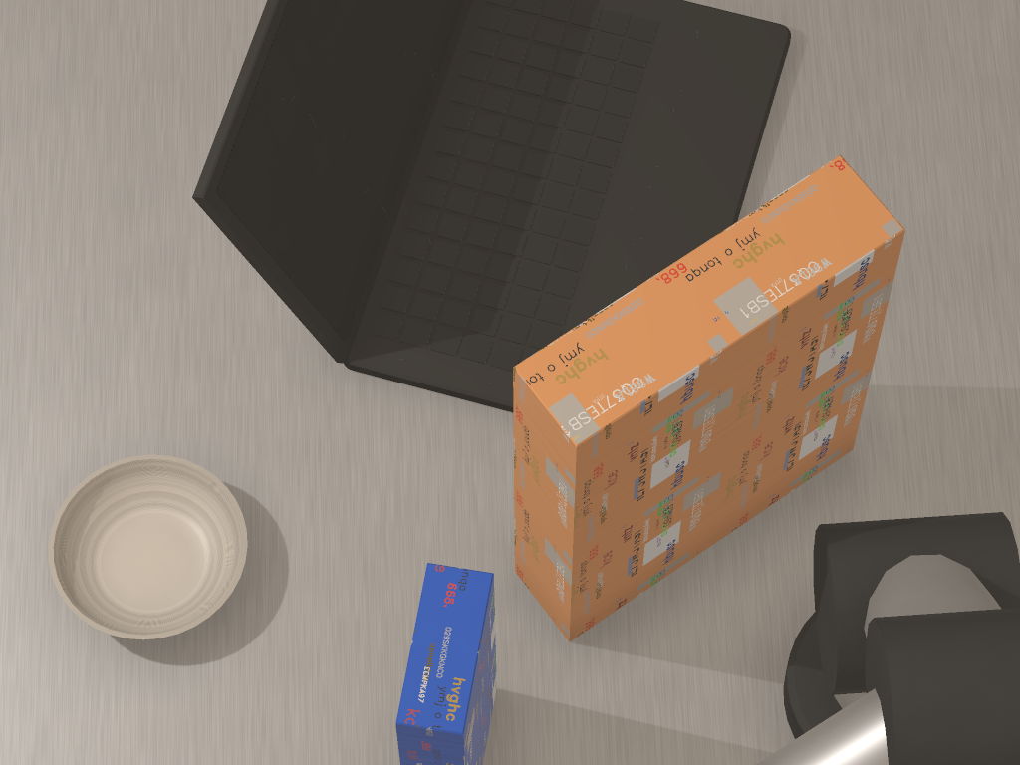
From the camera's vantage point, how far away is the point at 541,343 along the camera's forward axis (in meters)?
1.88

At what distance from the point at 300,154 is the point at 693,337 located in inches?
13.38

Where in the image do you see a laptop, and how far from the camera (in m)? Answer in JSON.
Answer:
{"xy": [482, 167], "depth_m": 1.931}

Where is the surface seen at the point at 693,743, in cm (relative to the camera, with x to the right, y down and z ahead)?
(10.6, 20.9, 178.5)

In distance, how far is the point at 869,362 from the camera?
174.4cm

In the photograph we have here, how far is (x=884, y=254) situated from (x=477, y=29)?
45.1cm

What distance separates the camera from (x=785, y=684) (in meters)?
1.78

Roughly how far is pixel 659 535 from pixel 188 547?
288 millimetres

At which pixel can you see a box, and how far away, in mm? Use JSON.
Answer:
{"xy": [699, 396], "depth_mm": 1609}

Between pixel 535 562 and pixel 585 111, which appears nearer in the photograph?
pixel 535 562

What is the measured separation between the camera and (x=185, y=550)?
1.83 meters

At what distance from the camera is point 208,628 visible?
181.7 cm

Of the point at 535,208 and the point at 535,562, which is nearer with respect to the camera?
the point at 535,562

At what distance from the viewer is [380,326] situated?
188.5 cm

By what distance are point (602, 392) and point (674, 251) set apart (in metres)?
0.36

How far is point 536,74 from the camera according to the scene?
6.429 ft

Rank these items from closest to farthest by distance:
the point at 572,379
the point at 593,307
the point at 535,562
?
the point at 572,379, the point at 535,562, the point at 593,307

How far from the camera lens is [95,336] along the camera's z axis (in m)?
1.90

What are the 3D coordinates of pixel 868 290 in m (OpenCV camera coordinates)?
(0.191, -0.049, 1.643)
